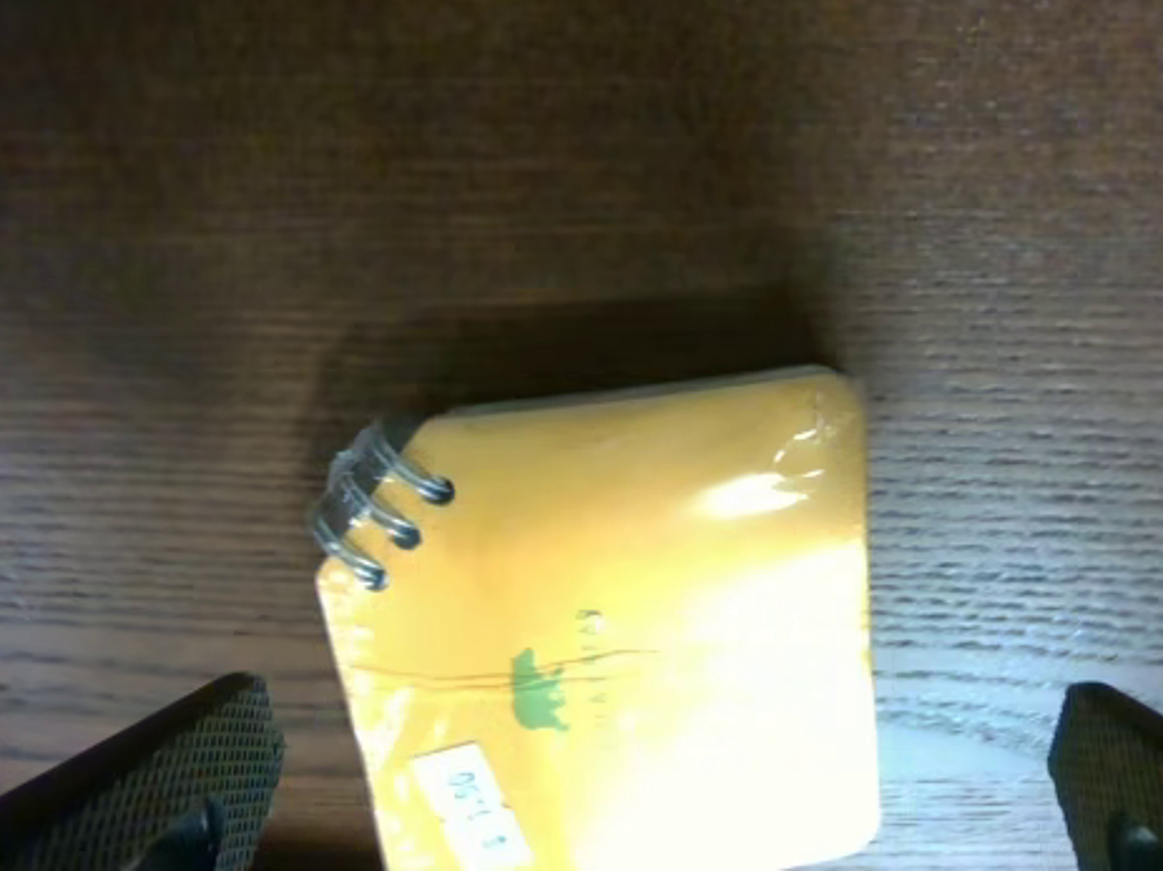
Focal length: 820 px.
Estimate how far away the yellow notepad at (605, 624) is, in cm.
11.7
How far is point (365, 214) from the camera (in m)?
0.12
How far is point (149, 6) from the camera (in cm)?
10.7
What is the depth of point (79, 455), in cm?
12.6
